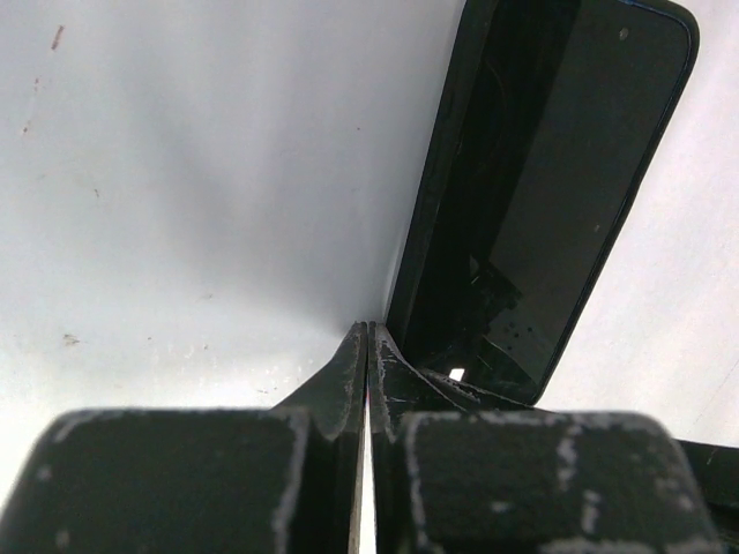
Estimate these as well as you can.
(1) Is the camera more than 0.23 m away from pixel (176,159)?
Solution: No
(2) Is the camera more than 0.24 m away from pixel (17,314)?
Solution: No
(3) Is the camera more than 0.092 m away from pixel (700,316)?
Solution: Yes
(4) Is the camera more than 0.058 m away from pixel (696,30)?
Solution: Yes
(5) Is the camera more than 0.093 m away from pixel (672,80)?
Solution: Yes
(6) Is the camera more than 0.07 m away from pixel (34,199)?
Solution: Yes
